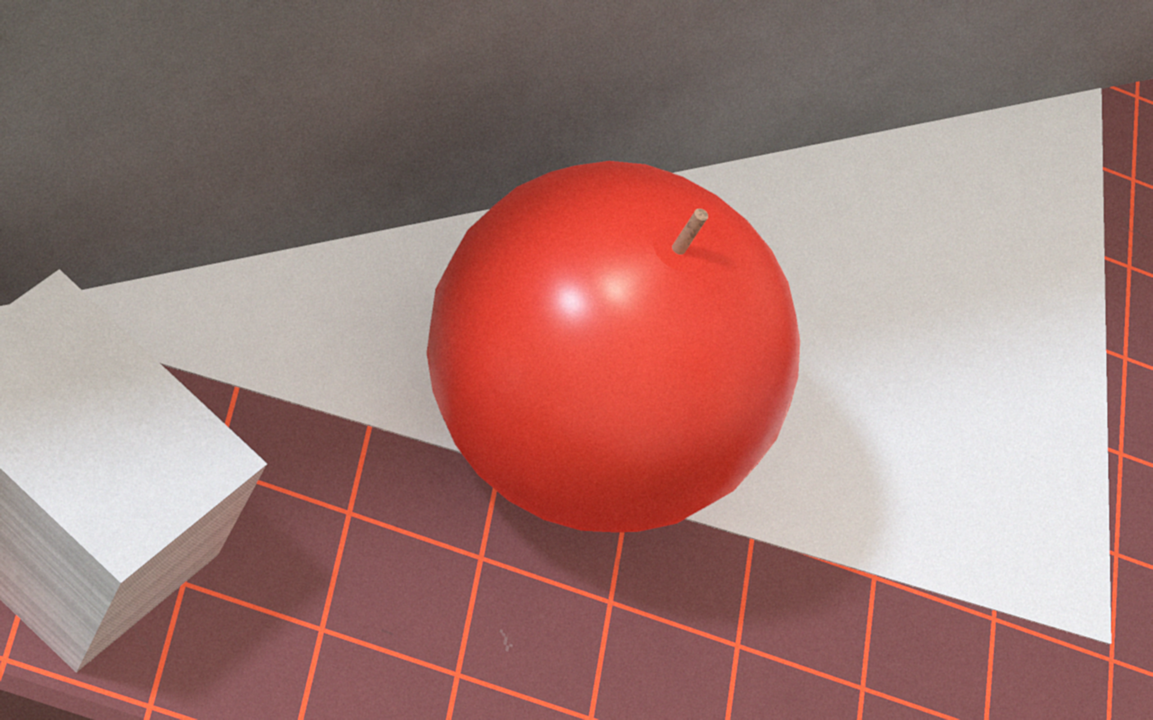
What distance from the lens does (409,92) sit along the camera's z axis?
1.837ft

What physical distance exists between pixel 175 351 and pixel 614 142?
3.98 inches

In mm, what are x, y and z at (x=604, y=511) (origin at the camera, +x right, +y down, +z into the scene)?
(5, 26, 547)

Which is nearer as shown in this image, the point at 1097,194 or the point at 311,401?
the point at 311,401

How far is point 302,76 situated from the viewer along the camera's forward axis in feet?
1.767

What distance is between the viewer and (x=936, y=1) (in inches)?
24.58

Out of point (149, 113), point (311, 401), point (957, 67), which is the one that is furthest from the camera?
point (957, 67)

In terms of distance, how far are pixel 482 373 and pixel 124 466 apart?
0.215ft

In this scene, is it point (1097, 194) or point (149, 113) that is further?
point (1097, 194)

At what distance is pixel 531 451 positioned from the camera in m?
0.540

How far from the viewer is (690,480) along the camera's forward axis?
54.4 centimetres

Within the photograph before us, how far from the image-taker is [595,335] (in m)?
0.531

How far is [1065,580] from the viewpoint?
24.16 inches

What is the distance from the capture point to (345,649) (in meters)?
0.545

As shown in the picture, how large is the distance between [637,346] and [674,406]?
1.2 cm

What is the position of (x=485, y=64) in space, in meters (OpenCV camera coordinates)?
(-0.016, -0.053, 0.564)

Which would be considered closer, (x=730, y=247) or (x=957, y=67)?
(x=730, y=247)

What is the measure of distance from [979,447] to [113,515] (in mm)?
195

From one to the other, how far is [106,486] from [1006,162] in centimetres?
24.4

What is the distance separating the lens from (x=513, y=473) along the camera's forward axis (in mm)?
546

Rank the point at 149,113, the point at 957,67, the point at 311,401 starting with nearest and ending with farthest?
the point at 149,113
the point at 311,401
the point at 957,67

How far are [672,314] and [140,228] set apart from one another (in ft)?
0.321

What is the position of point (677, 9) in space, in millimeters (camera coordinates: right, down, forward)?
(19, -65, 579)
